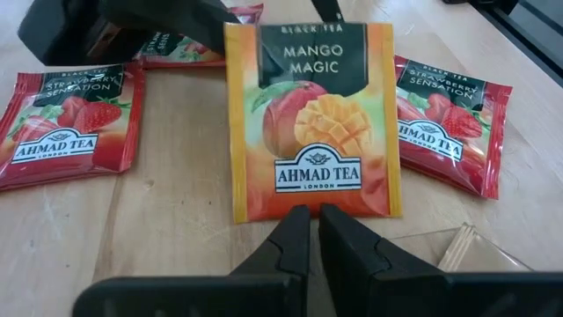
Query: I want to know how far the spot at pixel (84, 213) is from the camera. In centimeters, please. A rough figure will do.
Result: 10 centimeters
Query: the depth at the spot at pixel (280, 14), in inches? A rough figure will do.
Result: 7 inches
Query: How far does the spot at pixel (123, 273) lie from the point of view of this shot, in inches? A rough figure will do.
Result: 4 inches
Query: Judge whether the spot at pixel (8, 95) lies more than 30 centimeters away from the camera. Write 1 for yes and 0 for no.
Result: 0
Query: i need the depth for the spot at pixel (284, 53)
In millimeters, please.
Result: 106 millimeters
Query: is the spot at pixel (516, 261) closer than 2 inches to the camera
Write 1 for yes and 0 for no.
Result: 0
